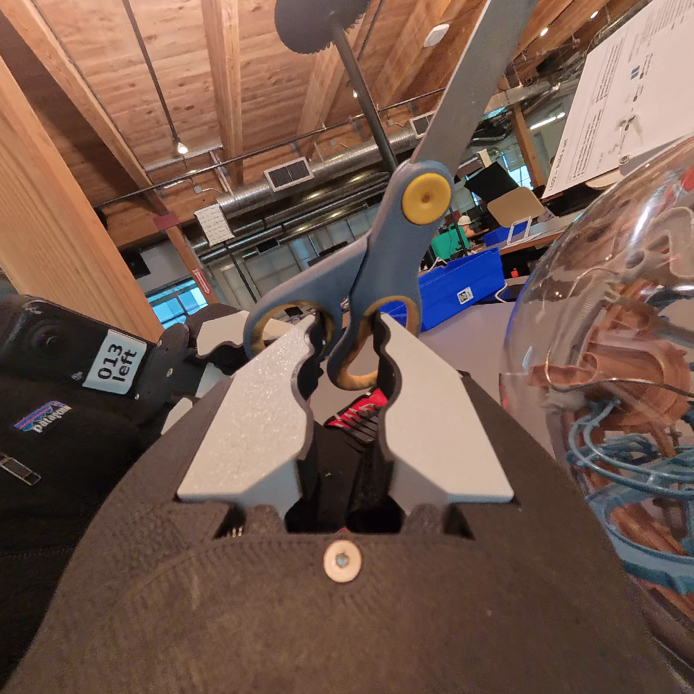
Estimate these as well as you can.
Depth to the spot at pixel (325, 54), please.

347 cm

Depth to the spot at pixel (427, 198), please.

11 cm

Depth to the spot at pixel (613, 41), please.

52 cm

